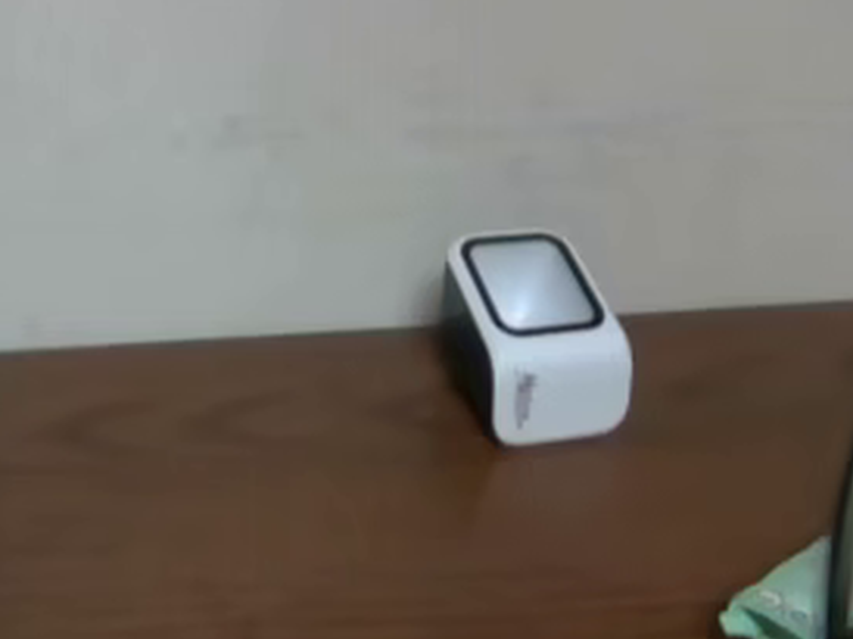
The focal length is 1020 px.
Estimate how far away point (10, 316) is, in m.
0.643
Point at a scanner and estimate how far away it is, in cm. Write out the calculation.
Position in the image: (537, 338)
Opposite edges: (518, 235), (548, 442)
Size in pixels = sqrt((548 - 518)**2 + (442 - 235)**2) = 209 px
Actual size ~ 12.6 cm
Depth = focal length * actual size / size in pixels = 1020 * 12.6 / 209 = 61.5 cm
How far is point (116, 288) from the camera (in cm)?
64.6
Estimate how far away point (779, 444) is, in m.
0.591
